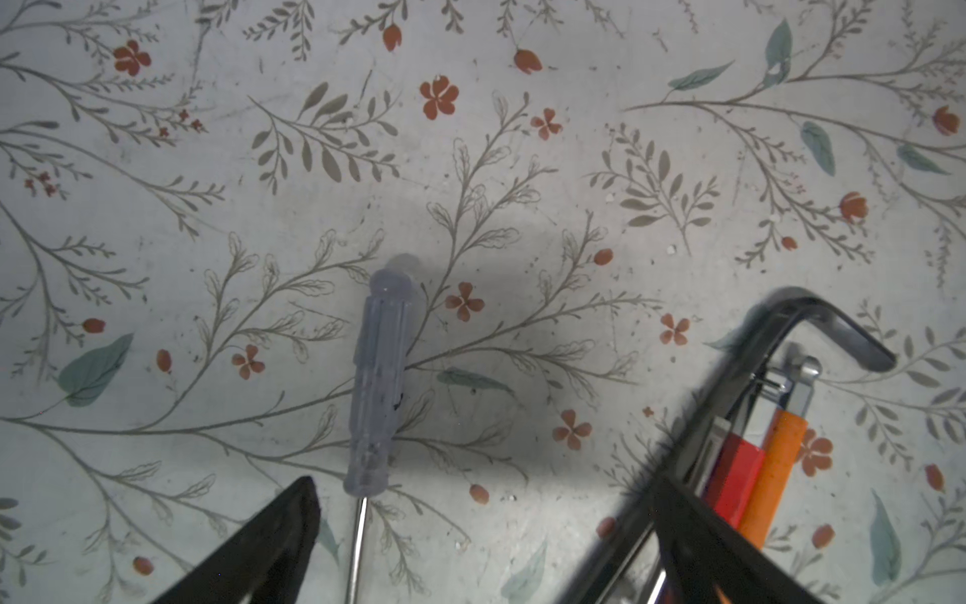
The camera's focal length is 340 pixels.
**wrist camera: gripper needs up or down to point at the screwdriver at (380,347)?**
Should be up.

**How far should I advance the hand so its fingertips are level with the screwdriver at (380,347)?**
The screwdriver at (380,347) is 5.1 cm ahead.

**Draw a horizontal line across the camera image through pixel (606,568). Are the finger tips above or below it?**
The finger tips appear above pixel (606,568) in the camera image.

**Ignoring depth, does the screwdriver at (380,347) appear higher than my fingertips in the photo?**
Yes.

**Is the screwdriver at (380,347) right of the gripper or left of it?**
Left!

